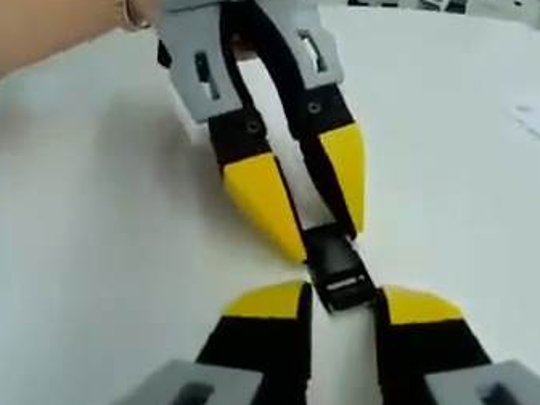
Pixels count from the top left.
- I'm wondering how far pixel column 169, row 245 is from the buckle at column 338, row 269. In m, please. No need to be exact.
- 0.08m
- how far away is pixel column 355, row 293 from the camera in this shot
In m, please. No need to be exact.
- 0.13m
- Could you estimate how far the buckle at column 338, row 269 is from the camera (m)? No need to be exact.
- 0.14m
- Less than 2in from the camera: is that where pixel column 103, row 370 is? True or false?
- false
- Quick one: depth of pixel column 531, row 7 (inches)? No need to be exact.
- 60in
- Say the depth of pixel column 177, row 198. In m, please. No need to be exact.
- 0.18m
